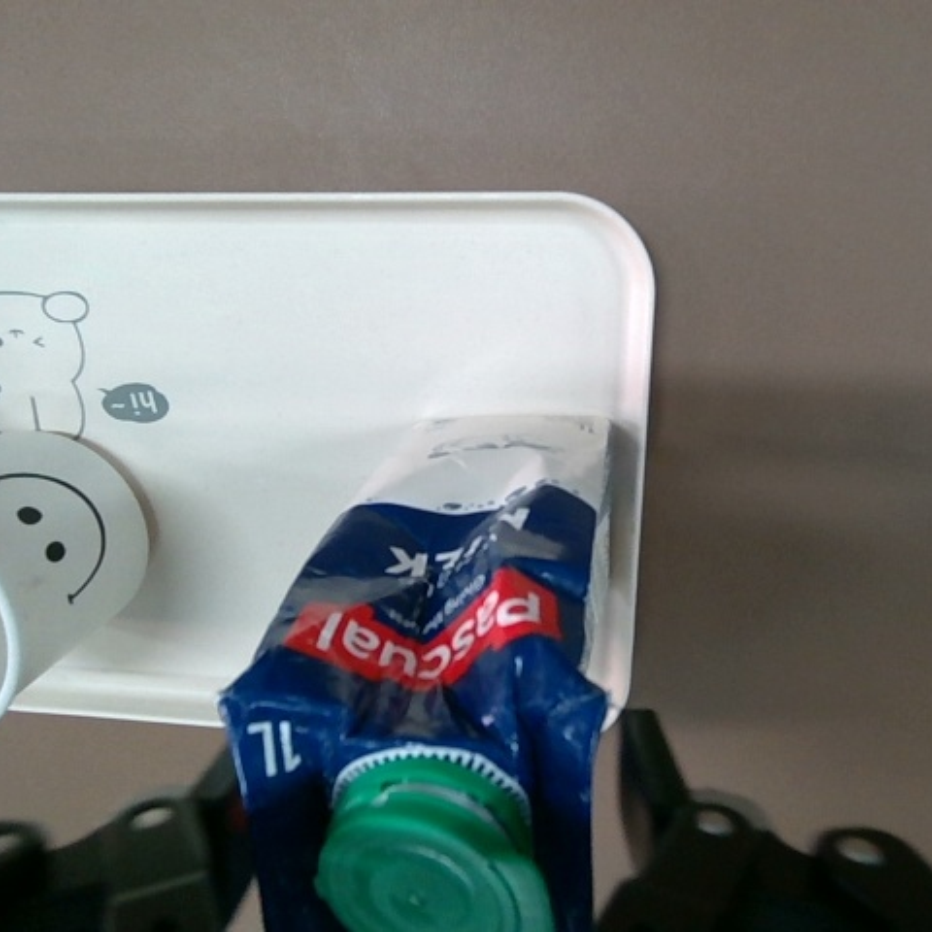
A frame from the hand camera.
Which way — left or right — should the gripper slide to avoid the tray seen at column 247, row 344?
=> Right
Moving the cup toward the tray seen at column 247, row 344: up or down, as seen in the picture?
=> Up
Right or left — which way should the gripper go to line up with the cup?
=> Left
